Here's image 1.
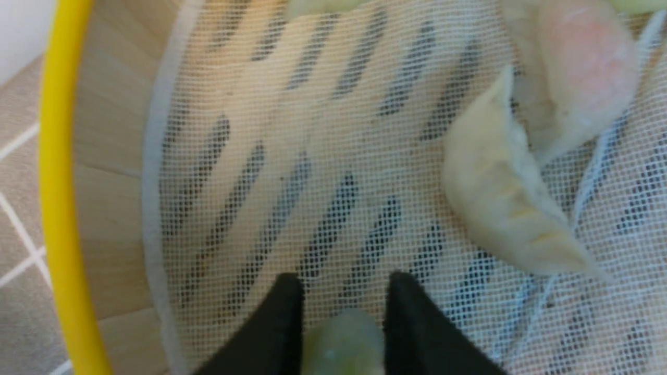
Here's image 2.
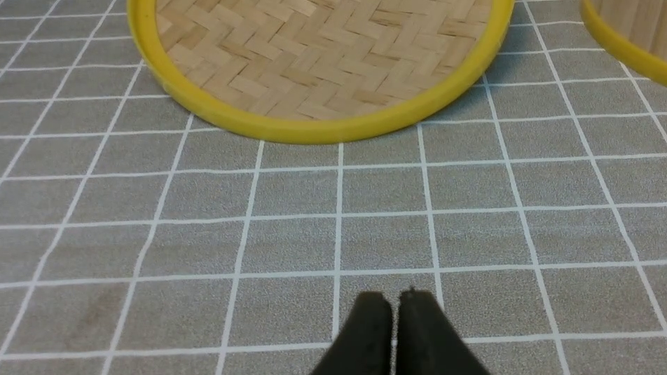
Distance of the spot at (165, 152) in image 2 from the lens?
37.8 cm.
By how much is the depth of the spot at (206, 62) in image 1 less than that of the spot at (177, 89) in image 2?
25.9 cm.
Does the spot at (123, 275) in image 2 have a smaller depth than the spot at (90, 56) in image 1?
No.
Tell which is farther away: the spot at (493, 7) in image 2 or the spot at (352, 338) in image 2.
The spot at (493, 7) in image 2.
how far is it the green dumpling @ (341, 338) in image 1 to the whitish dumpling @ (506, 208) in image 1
5.0 cm.
